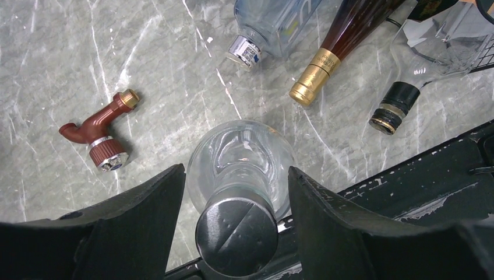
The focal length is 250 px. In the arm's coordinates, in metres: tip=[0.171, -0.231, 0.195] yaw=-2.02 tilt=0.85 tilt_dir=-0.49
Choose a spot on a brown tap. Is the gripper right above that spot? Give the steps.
Brown tap: pixel (108, 154)
Spot straight below the gripper: (236, 171)
Offset right in the image ≈ -0.154 m
Offset up in the image ≈ -0.005 m, after correcting for the viewing angle (in raw pixels, the point is above the landing spot)
Image right, in the arm's axes = (cos(yaw), sin(yaw)) = (cos(-2.02), sin(-2.02)) = (-0.434, -0.901)
Image up, in the arm's axes = (-sin(yaw), cos(yaw)) = (0.901, -0.434)
Move = offset right · image right + offset up · image up = -0.154 · (-0.434, -0.901) + (-0.005) · (0.901, -0.434) = (0.062, 0.141) m
Goal = tip + move = (0.171, -0.231) + (0.062, 0.141) = (0.233, -0.090) m
Distance to move = √(0.062² + 0.141²) = 0.154 m
Lined up (within 0.02 m)? 0.154 ≥ 0.02, so no
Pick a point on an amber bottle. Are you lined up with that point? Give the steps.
Amber bottle: pixel (362, 14)
Spot straight below the gripper: (236, 171)
Offset right in the image ≈ 0.135 m
Offset up in the image ≈ 0.152 m
Image right, in the arm's axes = (cos(yaw), sin(yaw)) = (cos(-2.02), sin(-2.02)) = (-0.434, -0.901)
Image up, in the arm's axes = (-sin(yaw), cos(yaw)) = (0.901, -0.434)
Move = offset right · image right + offset up · image up = 0.135 · (-0.434, -0.901) + 0.152 · (0.901, -0.434) = (0.078, -0.188) m
Goal = tip + move = (0.171, -0.231) + (0.078, -0.188) = (0.249, -0.419) m
Distance to move = √(0.078² + (-0.188)²) = 0.204 m
Lined up (within 0.02 m)? 0.204 ≥ 0.02, so no
